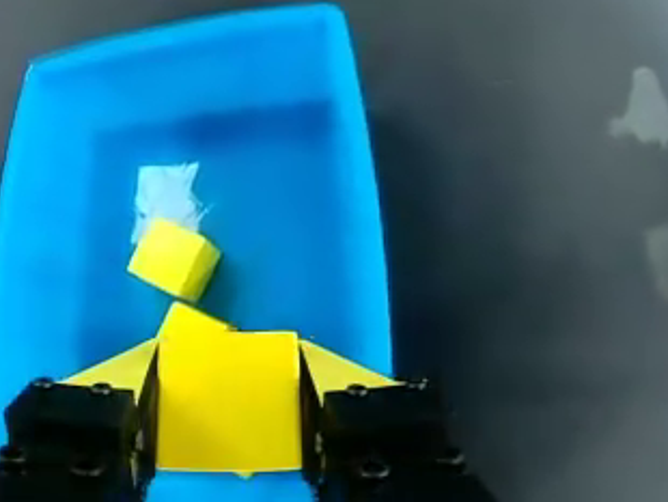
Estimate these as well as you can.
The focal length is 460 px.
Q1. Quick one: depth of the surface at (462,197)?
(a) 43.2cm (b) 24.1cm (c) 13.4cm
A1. b

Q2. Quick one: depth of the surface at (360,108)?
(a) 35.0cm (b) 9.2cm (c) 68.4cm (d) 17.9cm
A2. d

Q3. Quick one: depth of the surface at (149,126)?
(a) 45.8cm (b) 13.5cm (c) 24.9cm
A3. c

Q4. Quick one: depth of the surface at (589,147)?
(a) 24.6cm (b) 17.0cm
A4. a

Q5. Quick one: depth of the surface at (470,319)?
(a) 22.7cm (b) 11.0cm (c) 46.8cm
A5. a

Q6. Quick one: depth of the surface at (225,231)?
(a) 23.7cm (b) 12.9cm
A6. a

